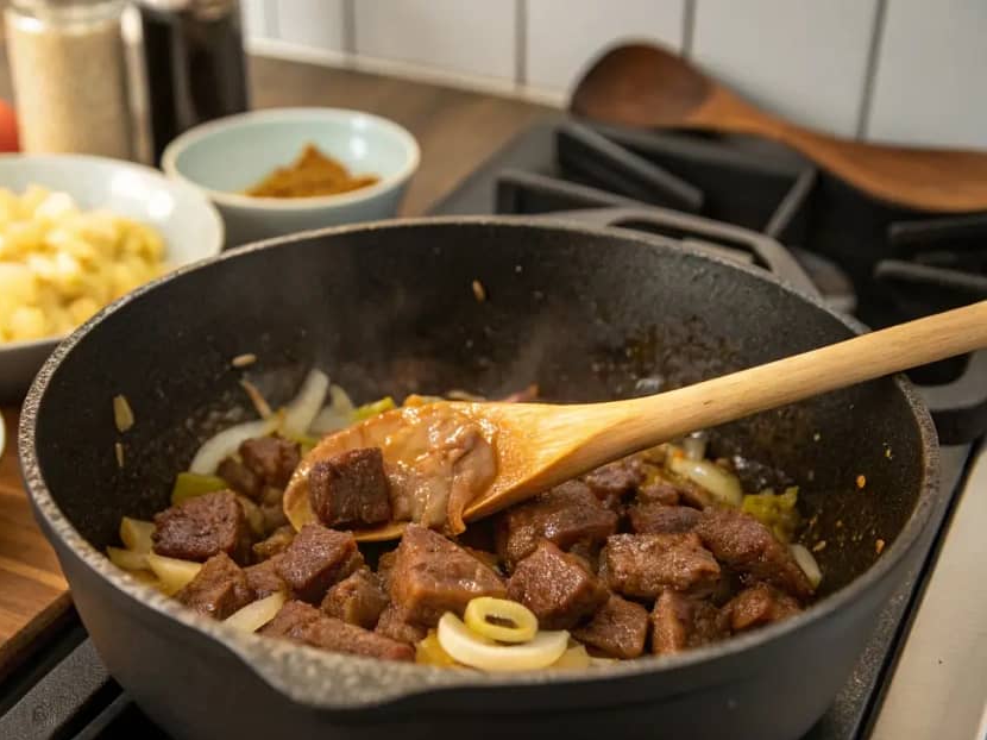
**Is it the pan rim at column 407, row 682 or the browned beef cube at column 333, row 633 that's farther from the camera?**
browned beef cube

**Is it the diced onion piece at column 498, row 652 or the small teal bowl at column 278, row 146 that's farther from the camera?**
small teal bowl

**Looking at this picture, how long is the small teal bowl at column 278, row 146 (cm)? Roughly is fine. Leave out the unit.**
13

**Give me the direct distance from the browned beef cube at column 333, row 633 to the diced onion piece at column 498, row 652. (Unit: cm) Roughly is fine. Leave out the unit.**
5

